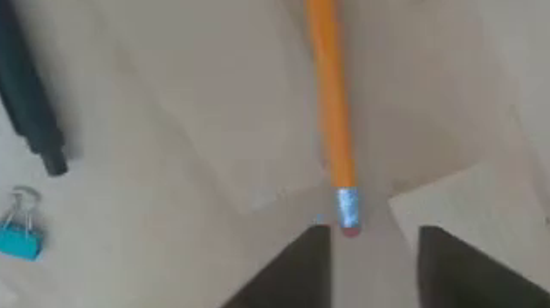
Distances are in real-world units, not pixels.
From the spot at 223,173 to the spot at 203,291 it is 4.9 cm.
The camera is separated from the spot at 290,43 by 15.4 cm.
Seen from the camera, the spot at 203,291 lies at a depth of 19.8 cm.
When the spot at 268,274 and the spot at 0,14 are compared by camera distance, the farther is the spot at 0,14.
